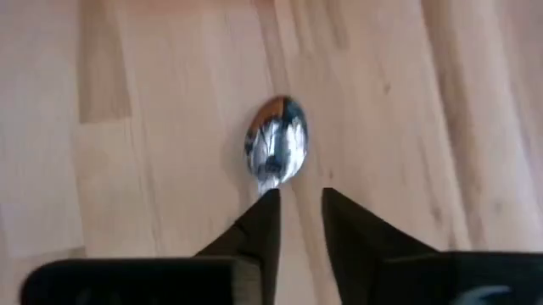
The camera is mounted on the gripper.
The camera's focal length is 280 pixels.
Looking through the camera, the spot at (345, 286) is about 7.8 cm away.
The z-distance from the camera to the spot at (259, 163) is 14.5 cm.
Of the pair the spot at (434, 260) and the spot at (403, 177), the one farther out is the spot at (403, 177).
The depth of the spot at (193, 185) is 15.9 cm.
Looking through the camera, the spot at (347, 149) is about 16.1 cm away.
